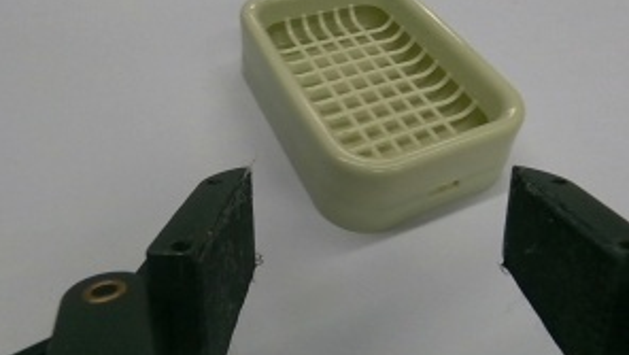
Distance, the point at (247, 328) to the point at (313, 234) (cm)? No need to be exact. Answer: 4cm
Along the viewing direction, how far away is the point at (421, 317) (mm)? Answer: The point at (421, 317) sits about 153mm away.
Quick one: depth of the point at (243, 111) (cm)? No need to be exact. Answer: I'd say 21cm.
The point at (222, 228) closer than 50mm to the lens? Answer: no
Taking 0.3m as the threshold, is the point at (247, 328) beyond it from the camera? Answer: no
